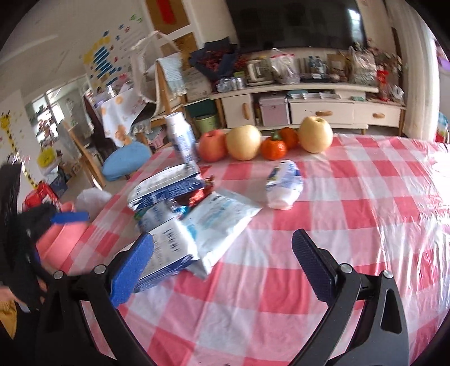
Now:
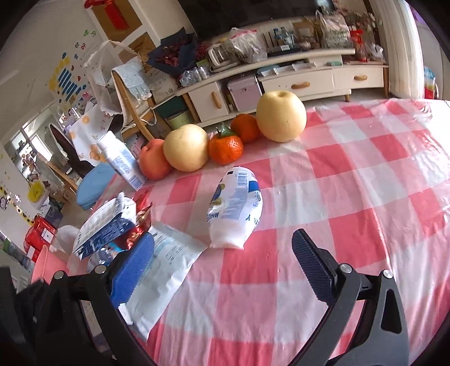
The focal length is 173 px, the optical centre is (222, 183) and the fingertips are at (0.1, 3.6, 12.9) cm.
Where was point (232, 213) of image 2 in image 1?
[285, 185]
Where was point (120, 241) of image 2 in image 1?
[181, 199]
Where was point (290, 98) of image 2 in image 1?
[325, 124]
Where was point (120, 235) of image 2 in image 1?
[185, 193]
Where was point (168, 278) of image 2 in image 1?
[236, 223]
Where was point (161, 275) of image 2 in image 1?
[229, 221]
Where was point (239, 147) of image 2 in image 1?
[285, 149]
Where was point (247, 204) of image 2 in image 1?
[294, 182]
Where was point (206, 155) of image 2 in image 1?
[258, 151]
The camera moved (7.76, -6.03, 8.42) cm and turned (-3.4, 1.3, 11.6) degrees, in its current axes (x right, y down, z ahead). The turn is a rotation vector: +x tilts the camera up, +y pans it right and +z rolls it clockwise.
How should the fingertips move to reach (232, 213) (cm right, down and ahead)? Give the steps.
Match in image 1: (285, 185)
Lens distortion: small
Corrected for the turn = (285, 185) rotated by (3.4, -1.3, -11.6) degrees = (279, 163)
Parallax in y = 163 - 213 = -50 px
Pixels from centre = 163 - 183 = -20 px
Depth = (focal length * move down - pixels from centre * move ahead) / parallax = (173 * (-6.03) - (-20) * 8.42) / (-50) = (-1043.19 - (-168.4)) / (-50) = -874.79 / (-50) = 17.5 cm
Right of the camera = (x - centre x) * depth / focal length = (232 - 222) * 17.5 / 173 = 1.0 cm
Down from the camera = (y - centre y) * depth / focal length = (213 - 183) * 17.5 / 173 = 3.0 cm
From the fingertips = (right, down, depth) - fingertips = (1.0, 3.0, 17.5) - (0.1, 3.6, 12.9) = (0.9, -0.6, 4.6) cm
Between the fingers? no
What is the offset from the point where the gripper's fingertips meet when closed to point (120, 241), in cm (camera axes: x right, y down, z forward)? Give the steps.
Match in image 1: (181, 199)
Lens distortion: too large to triangulate
Estimated depth ≈ 20.8 cm
Right of the camera ≈ -14.8 cm
Down from the camera ≈ 8.3 cm
From the fingertips = (right, down, depth) - fingertips = (-14.8, 8.3, 20.8) - (0.1, 3.6, 12.9) = (-14.9, 4.7, 7.9) cm
Between the fingers? no
